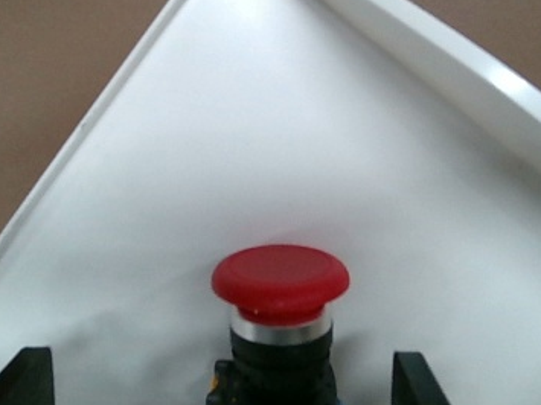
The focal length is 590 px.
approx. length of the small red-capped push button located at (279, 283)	1.5 inches.
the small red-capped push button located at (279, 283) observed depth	6.4 inches.
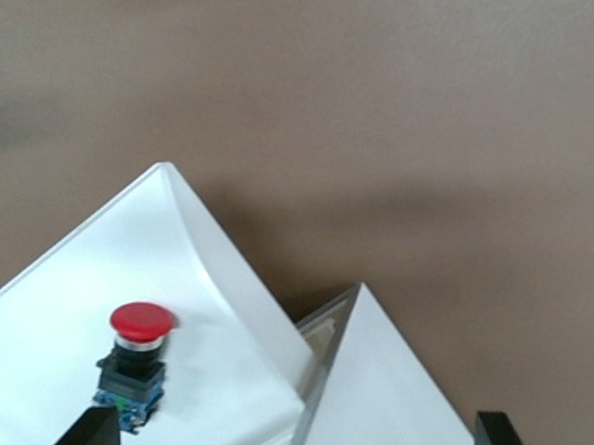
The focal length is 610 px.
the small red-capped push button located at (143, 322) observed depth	15.0 inches.
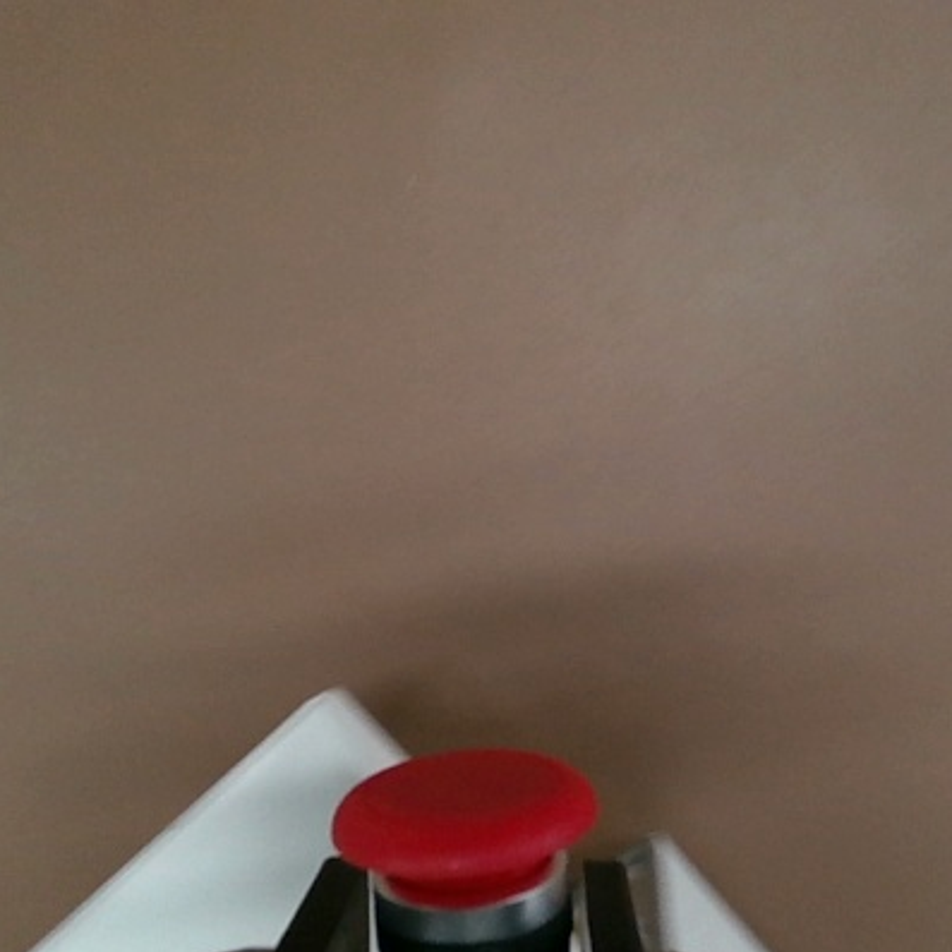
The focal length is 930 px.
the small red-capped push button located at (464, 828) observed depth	5.1 inches.
